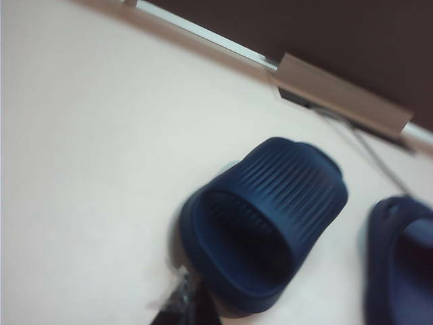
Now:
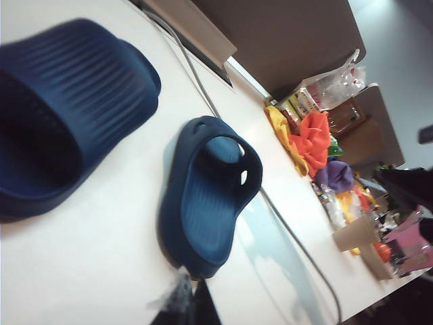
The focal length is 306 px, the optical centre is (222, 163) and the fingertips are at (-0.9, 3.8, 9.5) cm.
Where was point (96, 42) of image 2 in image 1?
[289, 154]
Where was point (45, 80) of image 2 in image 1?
[258, 194]
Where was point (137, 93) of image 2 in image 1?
[328, 190]
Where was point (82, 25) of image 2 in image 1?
[276, 143]
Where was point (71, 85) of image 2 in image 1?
[276, 194]
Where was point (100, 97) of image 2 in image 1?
[299, 201]
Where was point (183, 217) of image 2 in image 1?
[394, 313]
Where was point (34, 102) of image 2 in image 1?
[254, 213]
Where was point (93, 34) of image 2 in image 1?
[286, 148]
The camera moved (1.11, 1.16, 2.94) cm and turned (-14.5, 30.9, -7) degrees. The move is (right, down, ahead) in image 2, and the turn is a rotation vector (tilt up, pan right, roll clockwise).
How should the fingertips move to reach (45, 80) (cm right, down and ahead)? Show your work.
In image 1: (258, 194)
Lens distortion: small
With the camera's turn undone = (258, 194) rotated by (14.5, -30.9, 7) degrees = (84, 107)
Parallax in x = 84 − 45 = 39 px
Pixels from centre = 84 − 222 = -138 px
Depth = (focal length × move right − pixels from centre × move ahead) / parallax = (306 × 1.11 − (-138) × 2.94) / 39 = (339.66 − (-405.72)) / 39 = 745.38 / 39 = 19.1 cm
Right of the camera ≈ -10.9 cm
Down from the camera ≈ -5.1 cm
From the fingertips = (right, down, depth) − fingertips = (-10.9, -5.1, 19.1) − (-0.9, 3.8, 9.5) = (-10.0, -8.9, 9.6) cm
Between the fingers? no
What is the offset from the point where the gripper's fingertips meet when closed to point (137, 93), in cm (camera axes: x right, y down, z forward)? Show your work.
In image 1: (328, 190)
Lens distortion: small
With the camera's turn undone = (328, 190) rotated by (14.5, -30.9, 7) degrees = (159, 113)
Parallax in x = 159 − 137 = 22 px
Pixels from centre = 159 − 222 = -63 px
Depth = (focal length × move right − pixels from centre × move ahead) / parallax = (306 × 1.11 − (-63) × 2.94) / 22 = (339.66 − (-185.22)) / 22 = 524.88 / 22 = 23.9 cm
Right of the camera = (x − centre x) × depth / focal length = (137 − 222) × 23.9 / 306 = -6.6 cm
Down from the camera = (y − centre y) × depth / focal length = (93 − 163) × 23.9 / 306 = -5.5 cm
From the fingertips = (right, down, depth) − fingertips = (-6.6, -5.5, 23.9) − (-0.9, 3.8, 9.5) = (-5.7, -9.3, 14.4) cm
Between the fingers? no
